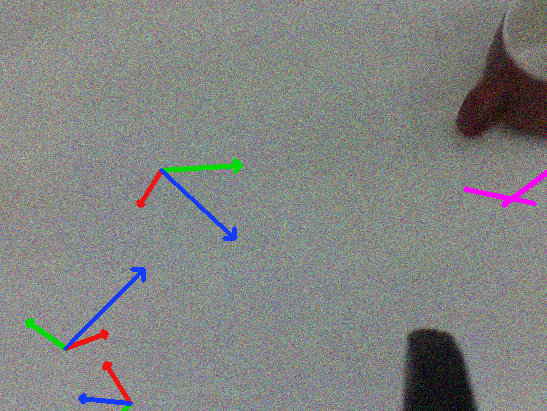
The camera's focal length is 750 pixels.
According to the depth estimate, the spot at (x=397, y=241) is 0.551 m from the camera.
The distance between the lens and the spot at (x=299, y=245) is 0.565 m.
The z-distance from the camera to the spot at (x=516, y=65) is 0.496 m.
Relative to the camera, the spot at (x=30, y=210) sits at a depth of 0.618 m.
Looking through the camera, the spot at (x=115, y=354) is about 0.563 m away.
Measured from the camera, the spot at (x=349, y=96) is 0.601 m away.
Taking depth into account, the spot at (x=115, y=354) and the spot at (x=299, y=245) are 0.158 m apart.
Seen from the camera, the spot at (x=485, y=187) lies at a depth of 0.553 m.
